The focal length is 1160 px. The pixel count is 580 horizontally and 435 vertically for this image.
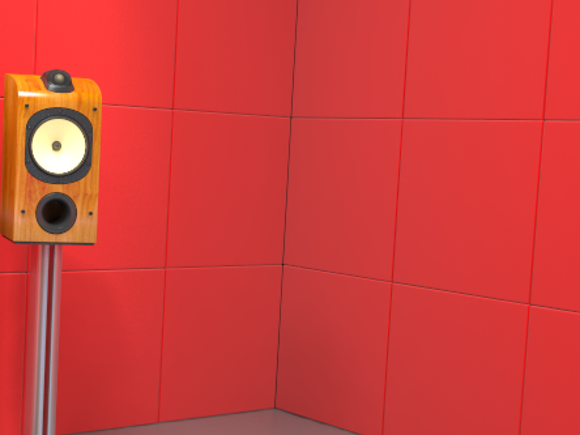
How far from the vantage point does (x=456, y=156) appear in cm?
344

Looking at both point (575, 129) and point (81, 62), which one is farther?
point (81, 62)

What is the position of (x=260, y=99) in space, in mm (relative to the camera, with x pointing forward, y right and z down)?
(3856, -99, -388)

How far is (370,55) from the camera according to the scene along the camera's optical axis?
3.69m

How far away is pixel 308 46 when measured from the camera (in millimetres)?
3893

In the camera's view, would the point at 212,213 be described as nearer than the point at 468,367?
No

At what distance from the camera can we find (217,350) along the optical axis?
3.82 metres

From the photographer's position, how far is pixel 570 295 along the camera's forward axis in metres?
3.15

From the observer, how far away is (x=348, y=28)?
12.3ft

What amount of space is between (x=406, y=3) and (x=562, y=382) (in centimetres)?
122

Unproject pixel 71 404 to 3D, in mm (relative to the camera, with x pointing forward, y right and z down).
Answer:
(3443, -660, 565)

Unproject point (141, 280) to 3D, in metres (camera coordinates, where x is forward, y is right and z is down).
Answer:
(3.59, -0.46, 0.20)

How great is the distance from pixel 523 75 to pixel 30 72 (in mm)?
1369

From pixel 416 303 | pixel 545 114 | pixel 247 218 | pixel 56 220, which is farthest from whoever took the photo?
pixel 247 218

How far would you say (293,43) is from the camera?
12.9 ft

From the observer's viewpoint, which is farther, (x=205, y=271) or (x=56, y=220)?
(x=205, y=271)

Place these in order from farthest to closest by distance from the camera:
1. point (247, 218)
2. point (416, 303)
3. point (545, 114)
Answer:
point (247, 218), point (416, 303), point (545, 114)

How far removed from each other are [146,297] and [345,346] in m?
0.66

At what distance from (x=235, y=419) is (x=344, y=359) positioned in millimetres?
407

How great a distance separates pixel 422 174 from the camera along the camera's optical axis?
11.6 feet

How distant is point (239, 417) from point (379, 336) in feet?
1.84

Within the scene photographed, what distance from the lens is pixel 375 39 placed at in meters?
3.67

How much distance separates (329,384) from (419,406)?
384 mm
